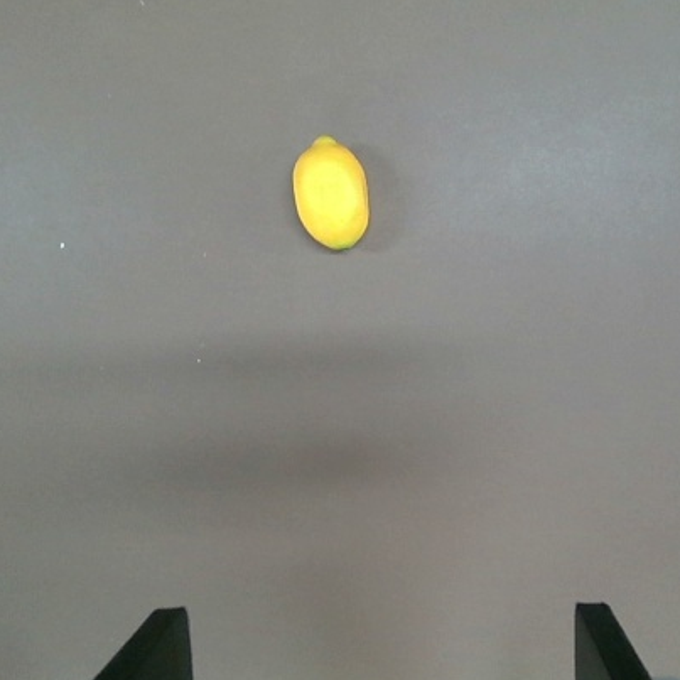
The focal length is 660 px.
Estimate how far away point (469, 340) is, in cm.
60.3
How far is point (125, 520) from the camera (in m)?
0.652
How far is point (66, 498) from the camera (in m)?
0.649
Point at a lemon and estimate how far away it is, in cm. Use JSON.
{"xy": [329, 174], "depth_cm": 51.9}
